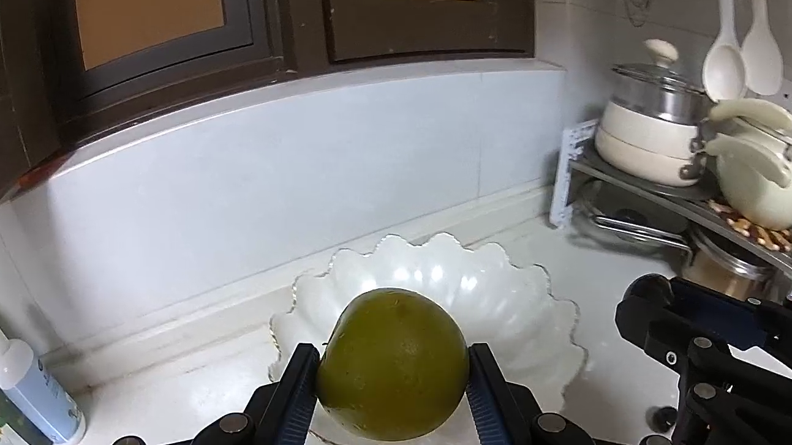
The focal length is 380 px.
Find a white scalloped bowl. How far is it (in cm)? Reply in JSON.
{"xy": [519, 281], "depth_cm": 39.0}
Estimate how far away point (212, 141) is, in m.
0.319
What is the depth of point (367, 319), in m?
0.100
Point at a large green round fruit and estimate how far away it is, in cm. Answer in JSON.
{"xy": [393, 363], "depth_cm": 9.2}
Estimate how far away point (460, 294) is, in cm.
42.6
